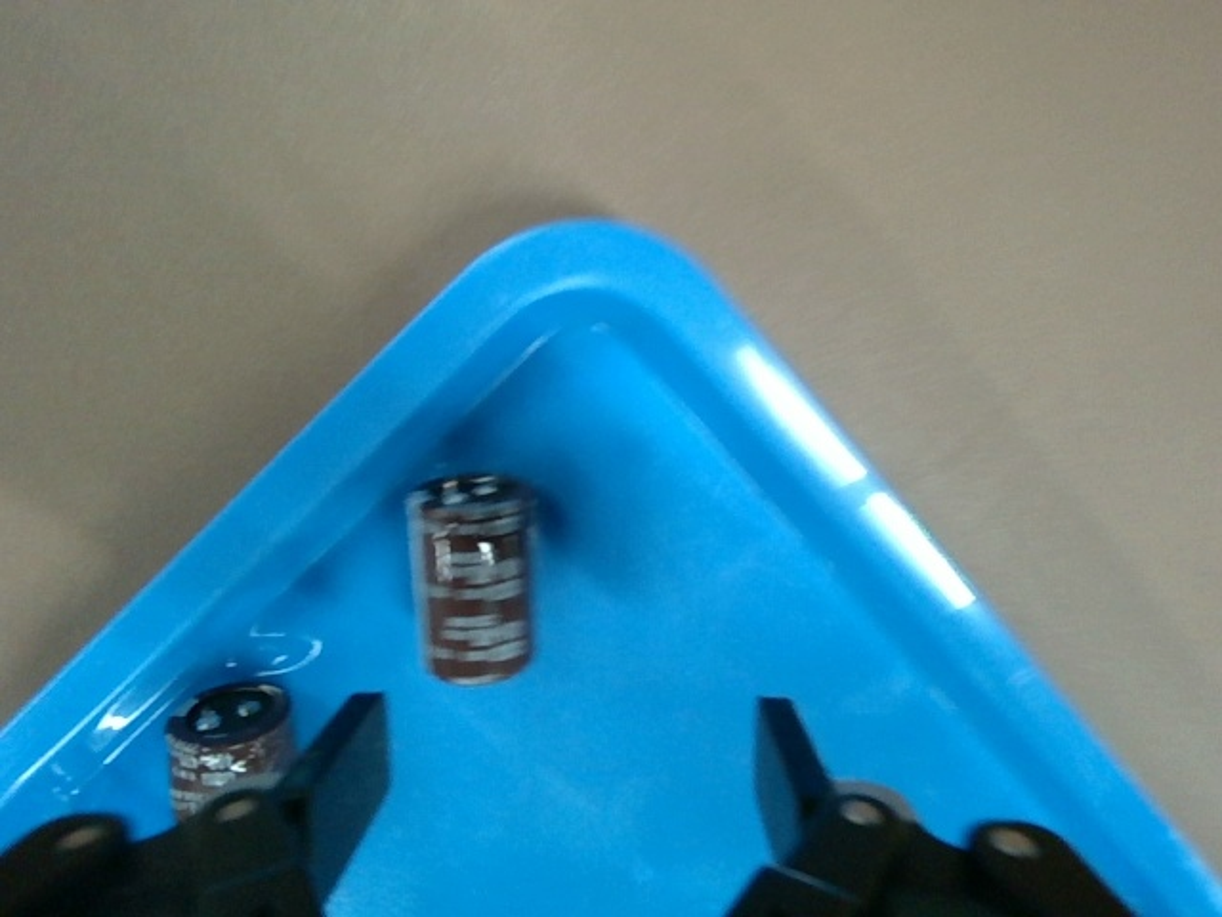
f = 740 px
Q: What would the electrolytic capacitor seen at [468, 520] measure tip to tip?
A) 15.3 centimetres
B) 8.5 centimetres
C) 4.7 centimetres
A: C
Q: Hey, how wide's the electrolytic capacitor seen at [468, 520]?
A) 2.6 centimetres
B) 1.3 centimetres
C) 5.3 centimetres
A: A
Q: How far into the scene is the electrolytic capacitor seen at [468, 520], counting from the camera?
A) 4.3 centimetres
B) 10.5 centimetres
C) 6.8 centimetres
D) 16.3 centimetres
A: D
